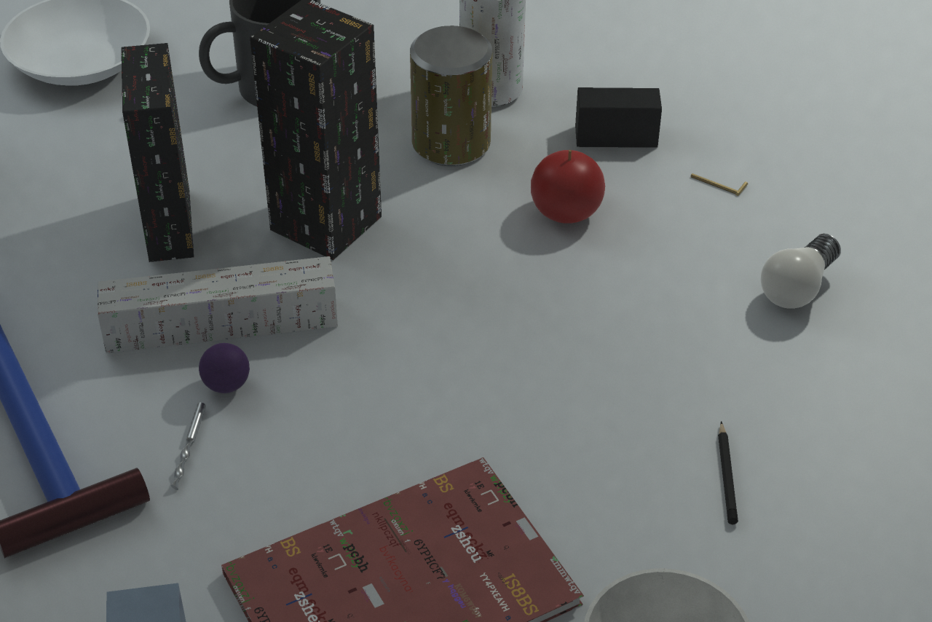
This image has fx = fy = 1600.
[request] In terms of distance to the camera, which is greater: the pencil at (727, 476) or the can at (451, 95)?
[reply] the can
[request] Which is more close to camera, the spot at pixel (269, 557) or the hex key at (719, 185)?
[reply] the spot at pixel (269, 557)
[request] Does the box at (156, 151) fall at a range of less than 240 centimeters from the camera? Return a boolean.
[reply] true
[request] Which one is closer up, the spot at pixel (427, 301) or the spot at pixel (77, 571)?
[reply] the spot at pixel (77, 571)
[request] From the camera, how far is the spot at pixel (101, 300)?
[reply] 128 centimeters
